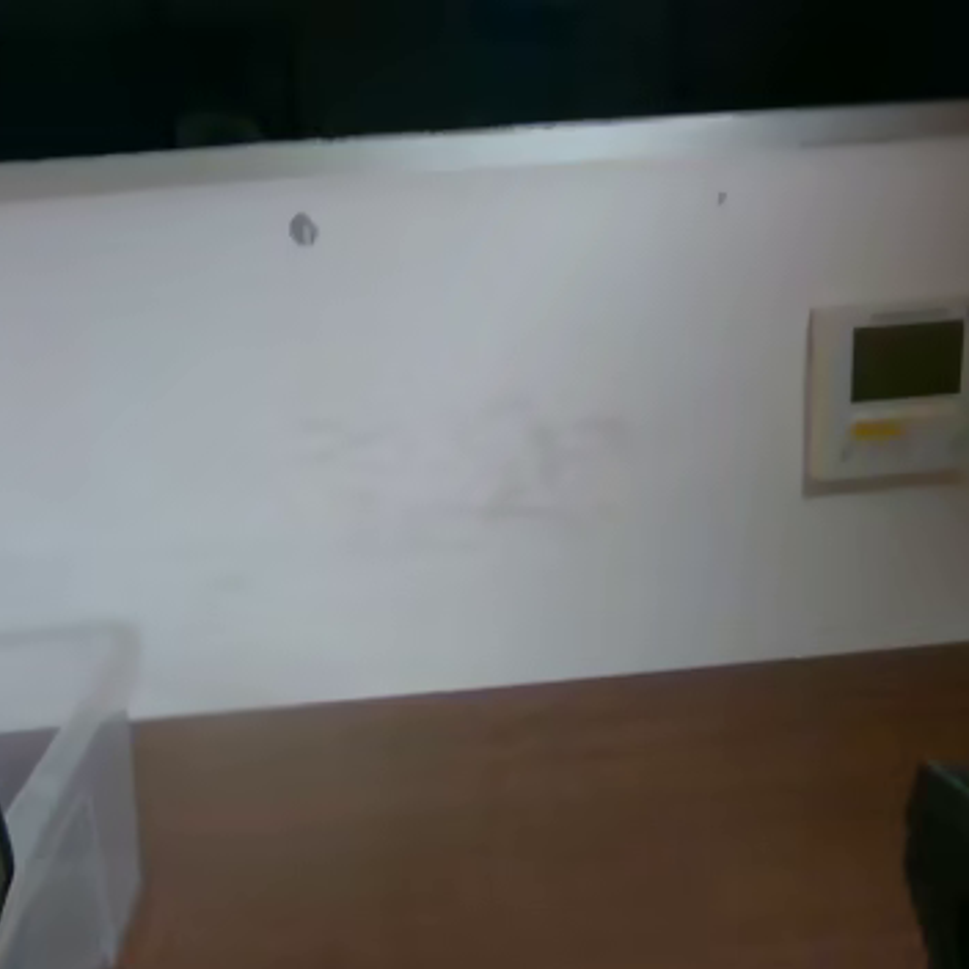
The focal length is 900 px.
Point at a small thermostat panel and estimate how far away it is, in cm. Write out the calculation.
Location: (907, 395)
Edge pixels: (900, 306), (900, 474)
Apparent span = 474 - 306 = 168 px
Physical span ≈ 11.7 cm
Depth = focal length * physical span / apparent span = 900 * 11.7 / 168 = 62.7 cm
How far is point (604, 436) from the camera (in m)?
0.615
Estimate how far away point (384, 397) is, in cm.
60.0
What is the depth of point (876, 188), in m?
0.585
